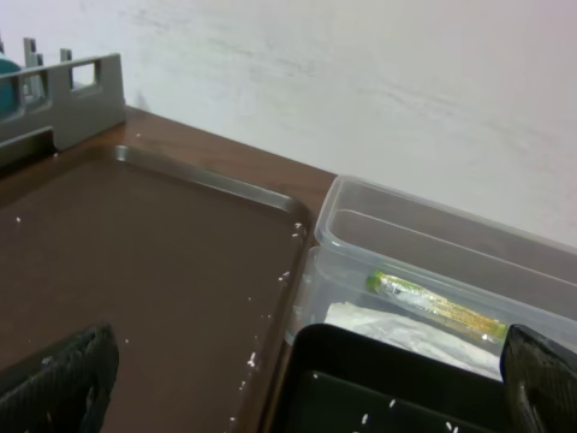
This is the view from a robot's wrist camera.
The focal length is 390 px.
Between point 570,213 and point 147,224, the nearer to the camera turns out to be point 147,224.
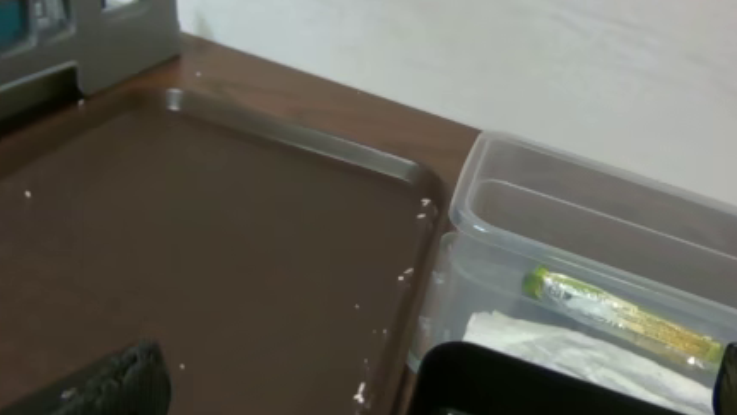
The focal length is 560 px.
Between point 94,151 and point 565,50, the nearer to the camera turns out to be point 94,151.
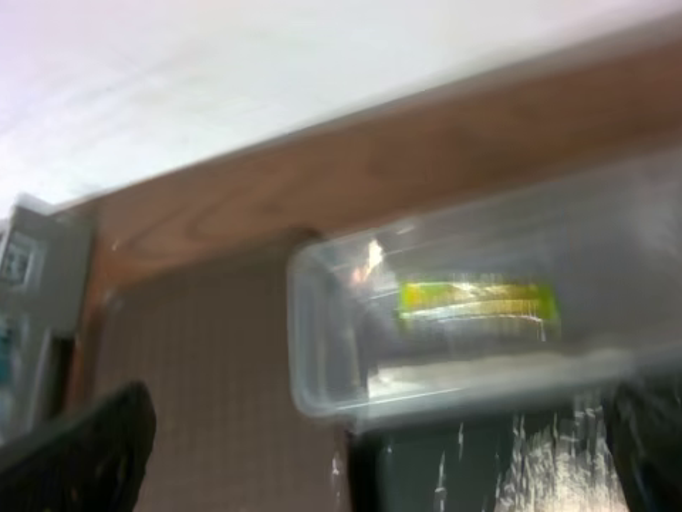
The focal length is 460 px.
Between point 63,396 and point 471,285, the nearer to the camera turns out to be point 471,285.
